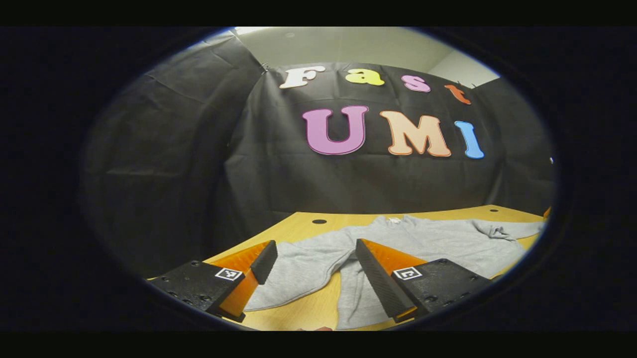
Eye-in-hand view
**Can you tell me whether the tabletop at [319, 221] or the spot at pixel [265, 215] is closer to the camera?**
tabletop at [319, 221]

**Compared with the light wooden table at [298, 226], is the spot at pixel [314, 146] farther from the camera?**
Yes

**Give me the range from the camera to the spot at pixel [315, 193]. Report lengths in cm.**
70.2

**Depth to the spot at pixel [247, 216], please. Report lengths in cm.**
73.0

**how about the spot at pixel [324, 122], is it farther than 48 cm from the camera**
Yes

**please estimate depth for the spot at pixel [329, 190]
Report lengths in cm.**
69.2

